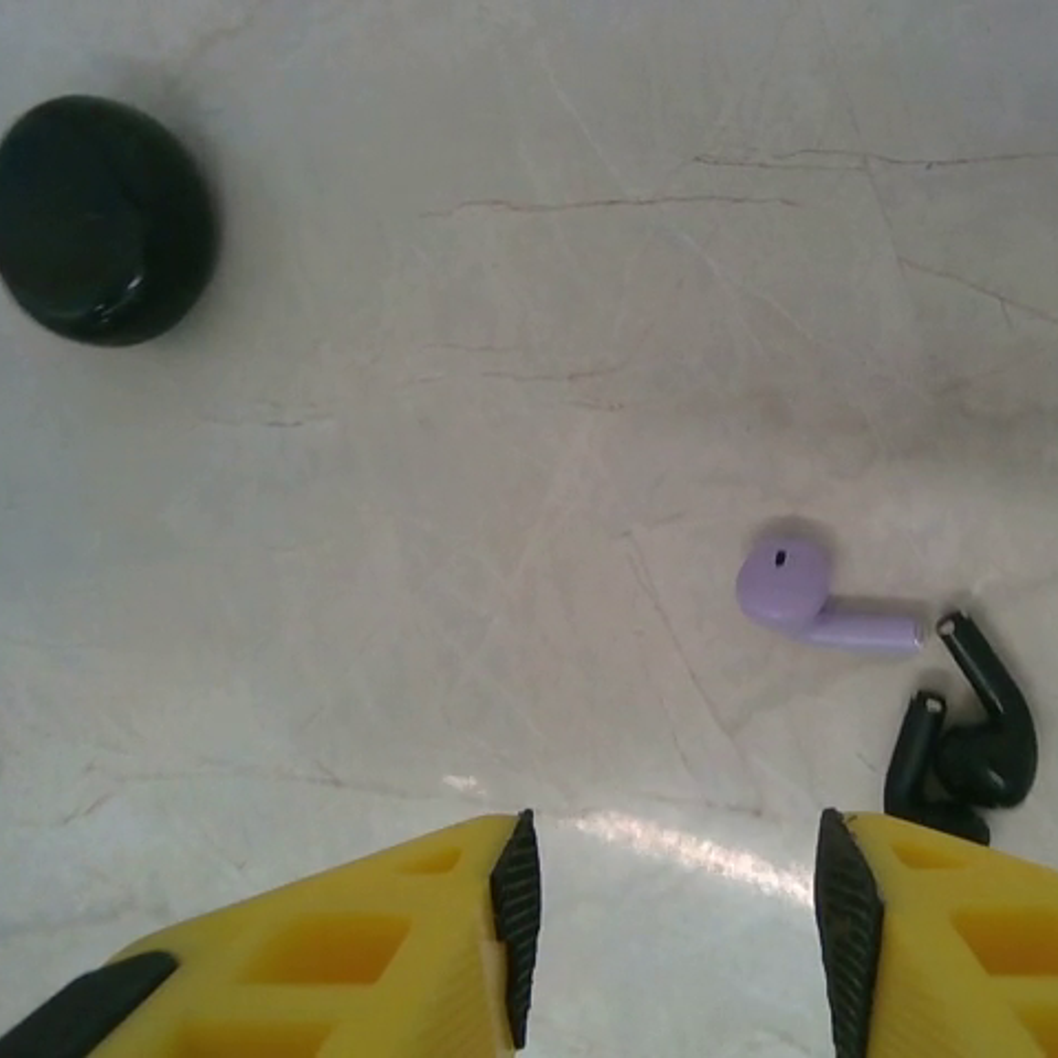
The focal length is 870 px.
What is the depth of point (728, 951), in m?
0.170
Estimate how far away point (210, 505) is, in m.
0.195
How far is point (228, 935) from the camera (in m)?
0.065
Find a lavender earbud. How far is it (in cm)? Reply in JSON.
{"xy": [783, 583], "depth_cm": 14.6}
